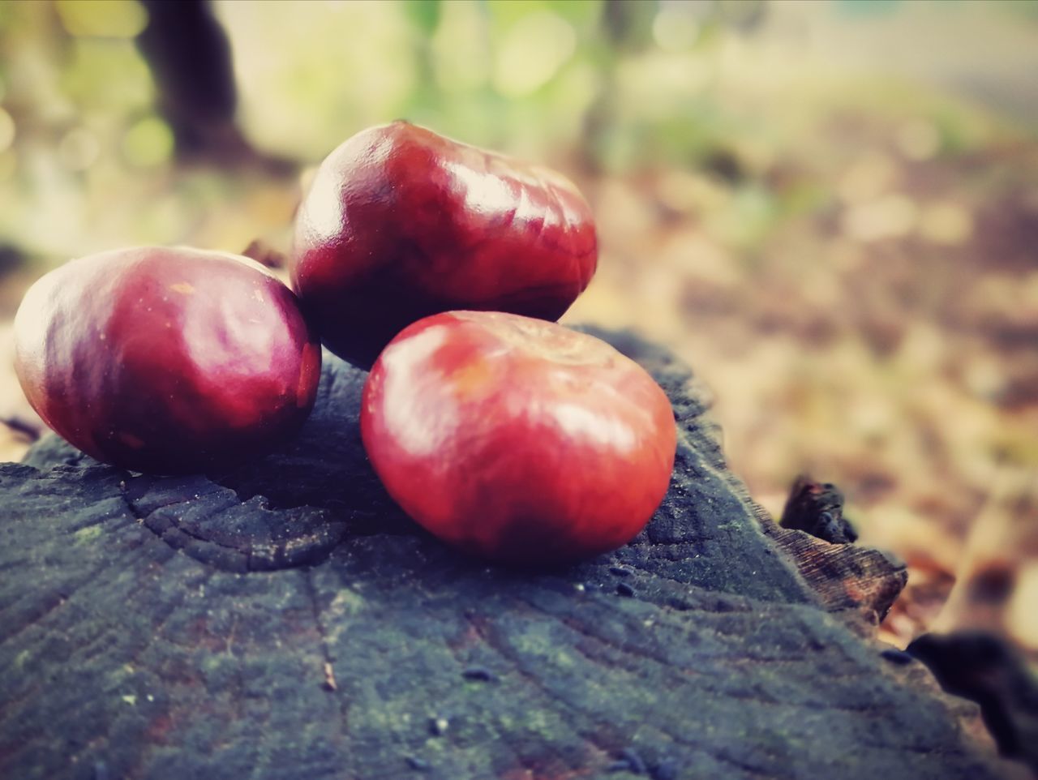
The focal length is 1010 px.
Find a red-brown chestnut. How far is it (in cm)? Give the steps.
Pixel: (516, 435)
Edge pixels: (366, 392), (668, 479)
Span in pixels = √((668 − 366)² + (479 − 392)²) = 314 px
Actual span ≈ 3.2 cm
Distance = focal length × actual span ÷ span in pixels = 1010 × 3.2 ÷ 314 = 10.3 cm
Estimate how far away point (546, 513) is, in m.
0.10
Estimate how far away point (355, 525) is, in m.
0.11
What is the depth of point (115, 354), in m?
0.11
